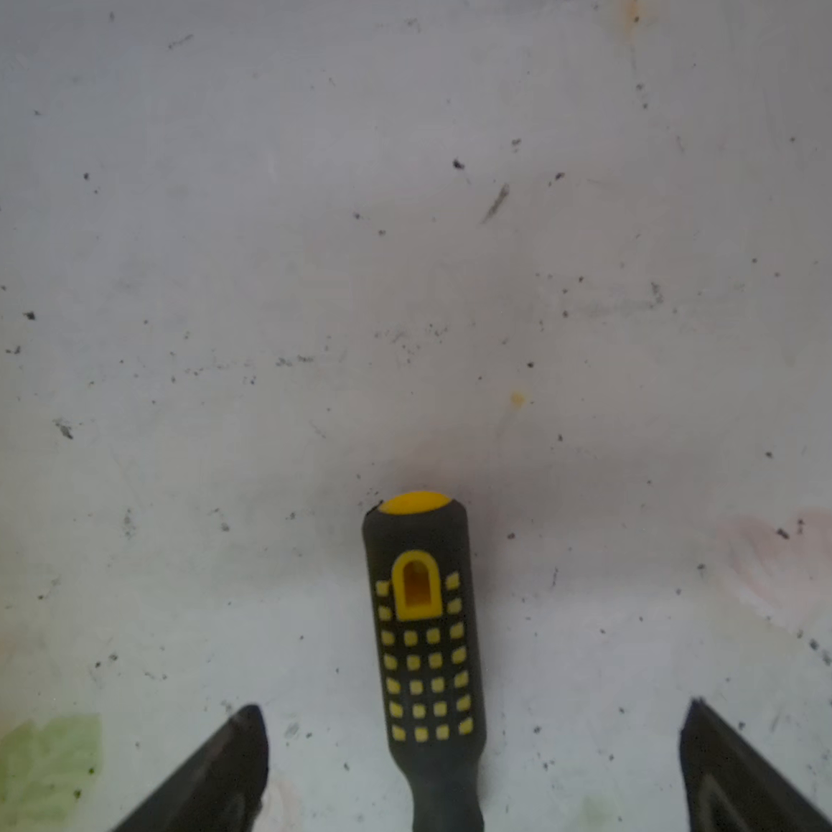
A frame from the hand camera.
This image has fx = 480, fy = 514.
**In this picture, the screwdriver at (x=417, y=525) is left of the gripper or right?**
left

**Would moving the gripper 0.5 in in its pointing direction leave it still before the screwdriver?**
Yes

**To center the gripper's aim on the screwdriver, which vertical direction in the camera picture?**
up

